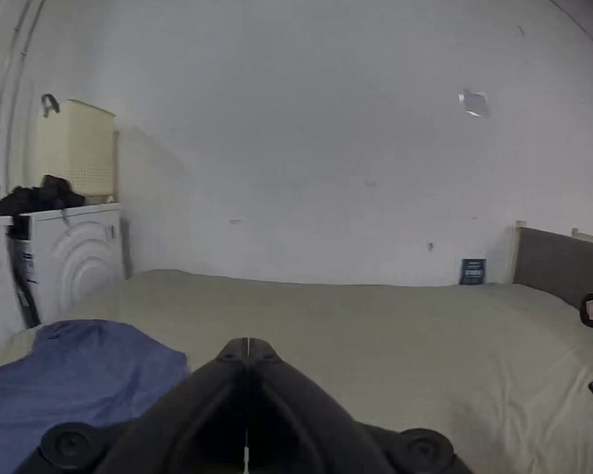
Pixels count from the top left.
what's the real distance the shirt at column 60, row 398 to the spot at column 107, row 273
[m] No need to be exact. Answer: 0.83 m
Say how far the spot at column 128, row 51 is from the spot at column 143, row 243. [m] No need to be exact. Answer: 1.21 m
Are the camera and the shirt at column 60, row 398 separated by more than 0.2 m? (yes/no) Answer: yes
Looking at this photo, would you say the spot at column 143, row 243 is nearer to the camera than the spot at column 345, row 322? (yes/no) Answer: no
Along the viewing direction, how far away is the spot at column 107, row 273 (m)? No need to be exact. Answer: 0.96 m
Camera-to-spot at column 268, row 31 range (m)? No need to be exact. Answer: 1.04 m
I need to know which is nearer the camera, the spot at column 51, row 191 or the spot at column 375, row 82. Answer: the spot at column 51, row 191
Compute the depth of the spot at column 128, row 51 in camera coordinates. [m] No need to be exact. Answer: 1.03 m
